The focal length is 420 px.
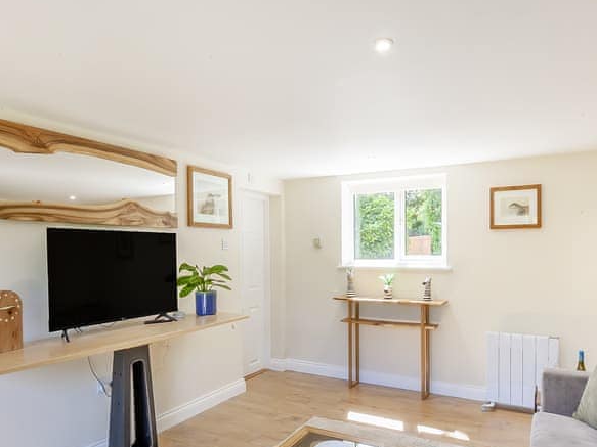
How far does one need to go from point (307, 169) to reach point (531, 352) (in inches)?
105

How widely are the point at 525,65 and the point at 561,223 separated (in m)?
2.21

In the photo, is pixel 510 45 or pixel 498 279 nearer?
pixel 510 45

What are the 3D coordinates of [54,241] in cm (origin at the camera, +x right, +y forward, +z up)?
(-139, 249, -12)

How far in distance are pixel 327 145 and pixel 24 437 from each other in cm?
278

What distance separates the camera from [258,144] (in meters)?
3.39

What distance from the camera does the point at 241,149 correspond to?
357 centimetres

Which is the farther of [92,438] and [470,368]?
[470,368]

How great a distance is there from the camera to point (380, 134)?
3.06m

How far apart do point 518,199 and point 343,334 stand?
221cm

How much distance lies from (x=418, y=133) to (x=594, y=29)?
56.9 inches

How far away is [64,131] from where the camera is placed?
2872mm

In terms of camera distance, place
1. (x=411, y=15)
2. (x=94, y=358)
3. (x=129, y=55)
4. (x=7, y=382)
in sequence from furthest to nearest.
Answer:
(x=94, y=358)
(x=7, y=382)
(x=129, y=55)
(x=411, y=15)

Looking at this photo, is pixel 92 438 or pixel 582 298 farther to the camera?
pixel 582 298

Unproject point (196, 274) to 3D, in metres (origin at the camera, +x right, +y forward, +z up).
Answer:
(-0.82, 3.42, -0.42)

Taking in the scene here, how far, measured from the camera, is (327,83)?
7.08 ft

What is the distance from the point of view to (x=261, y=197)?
16.2 ft

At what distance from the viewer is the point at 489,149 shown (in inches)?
137

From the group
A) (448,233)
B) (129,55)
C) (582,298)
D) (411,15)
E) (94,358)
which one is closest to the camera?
(411,15)

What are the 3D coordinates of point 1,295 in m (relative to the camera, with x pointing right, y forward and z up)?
(-1.55, 2.26, -0.38)

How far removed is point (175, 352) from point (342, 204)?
7.54 feet

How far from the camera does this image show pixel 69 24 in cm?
163

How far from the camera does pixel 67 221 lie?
278cm
